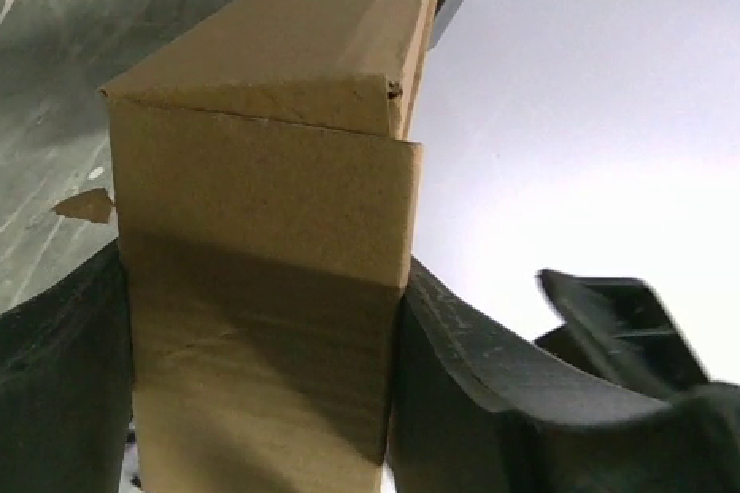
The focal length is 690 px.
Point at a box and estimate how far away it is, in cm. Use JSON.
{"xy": [262, 151], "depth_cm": 11.4}
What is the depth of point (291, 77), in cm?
11.2
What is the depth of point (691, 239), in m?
0.715
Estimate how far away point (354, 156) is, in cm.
11.1
